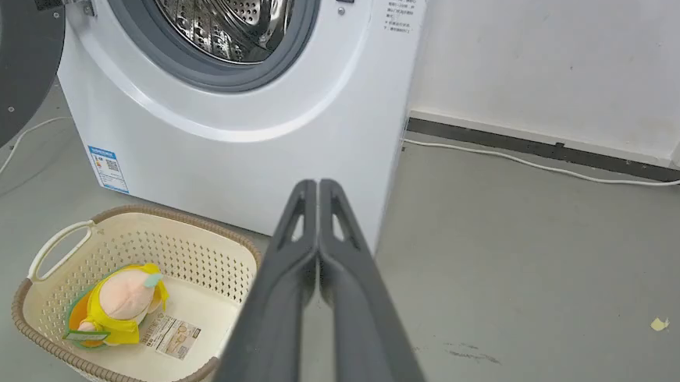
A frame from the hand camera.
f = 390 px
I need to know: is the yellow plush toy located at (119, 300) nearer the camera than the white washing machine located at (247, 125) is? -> Yes.
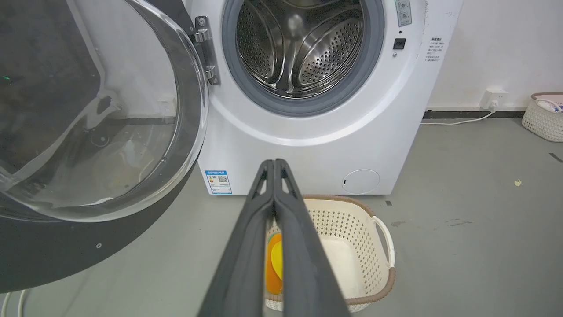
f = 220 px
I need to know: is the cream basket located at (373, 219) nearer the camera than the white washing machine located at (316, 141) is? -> Yes.
